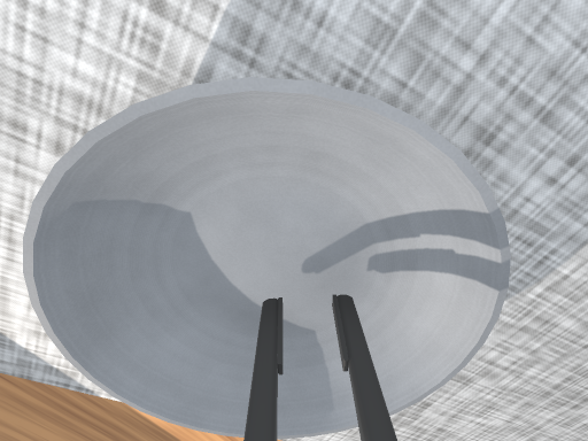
Let me know the depth of the bowl at column 255, row 224. (in inches)
5.2
Relative to the camera, is the spot at pixel column 83, row 115 farther off than the spot at pixel column 267, row 254? Yes or no?
no
Is the spot at pixel column 583, row 264 less than 4.4 in away from where the picture was taken? Yes or no?
no
Where along the depth axis is the spot at pixel column 507, row 361, counting from the camera in inches?
7.5
What's the range from the camera to the spot at pixel column 82, row 171 in inches?
3.5
Give the depth of the spot at pixel column 559, row 315 relative to the camera. (in inches)
6.7
What distance is the spot at pixel column 288, row 284 from the camera at in inches?
5.9
